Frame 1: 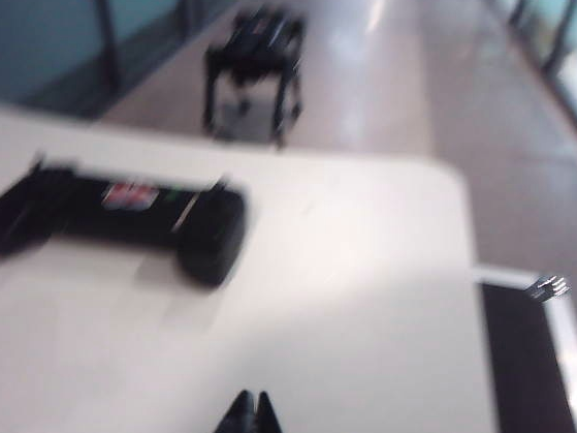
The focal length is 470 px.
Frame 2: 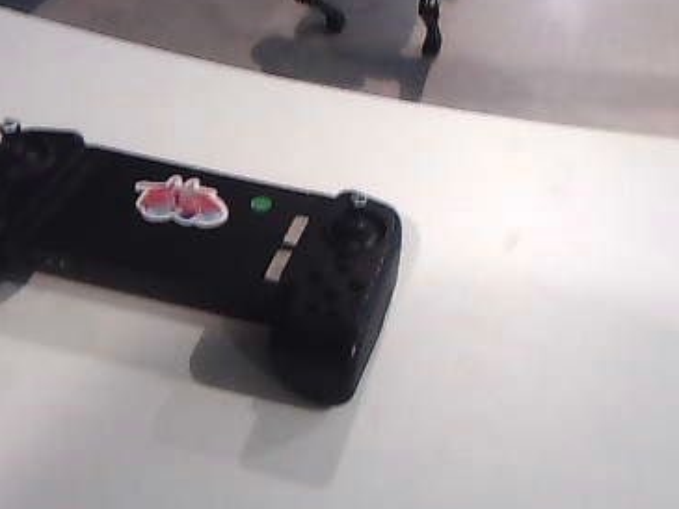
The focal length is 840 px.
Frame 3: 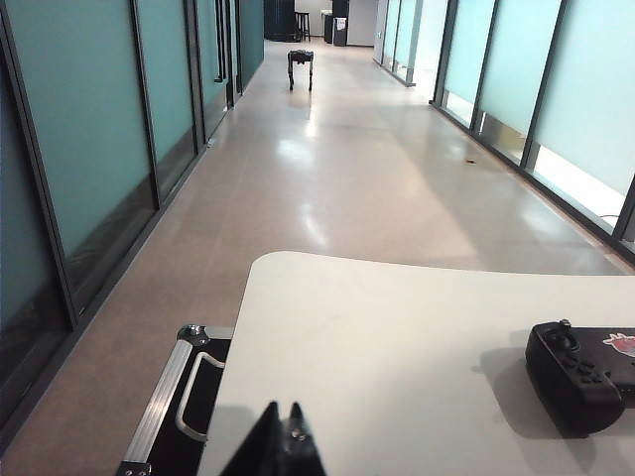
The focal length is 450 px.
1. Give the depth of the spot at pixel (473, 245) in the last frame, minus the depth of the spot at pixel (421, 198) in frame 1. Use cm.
174 cm
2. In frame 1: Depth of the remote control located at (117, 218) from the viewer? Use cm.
~41 cm
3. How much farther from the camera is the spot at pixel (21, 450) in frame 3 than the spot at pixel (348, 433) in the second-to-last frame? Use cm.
74 cm
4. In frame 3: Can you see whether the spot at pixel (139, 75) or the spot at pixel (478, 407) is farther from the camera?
the spot at pixel (139, 75)
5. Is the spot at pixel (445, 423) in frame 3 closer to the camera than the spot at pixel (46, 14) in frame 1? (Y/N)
Y
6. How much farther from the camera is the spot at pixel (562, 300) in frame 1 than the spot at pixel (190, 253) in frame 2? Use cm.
26 cm
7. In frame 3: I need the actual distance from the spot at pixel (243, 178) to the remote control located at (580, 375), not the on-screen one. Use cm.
~267 cm
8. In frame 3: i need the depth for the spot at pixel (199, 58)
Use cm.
~310 cm
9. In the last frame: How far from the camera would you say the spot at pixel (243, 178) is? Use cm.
~290 cm
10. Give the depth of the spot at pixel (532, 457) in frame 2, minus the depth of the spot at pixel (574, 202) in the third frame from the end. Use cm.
-142 cm
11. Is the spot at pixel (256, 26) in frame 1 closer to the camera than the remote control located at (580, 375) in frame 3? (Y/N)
N
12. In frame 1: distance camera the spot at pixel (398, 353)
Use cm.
~34 cm
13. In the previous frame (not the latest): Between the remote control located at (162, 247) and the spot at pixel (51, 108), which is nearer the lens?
the remote control located at (162, 247)
